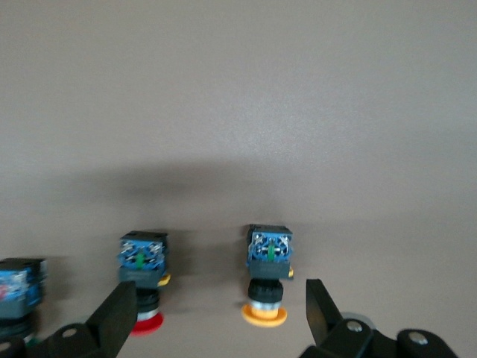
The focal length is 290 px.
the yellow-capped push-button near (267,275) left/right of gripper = right
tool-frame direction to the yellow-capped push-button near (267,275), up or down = down
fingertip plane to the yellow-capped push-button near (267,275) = 61 mm
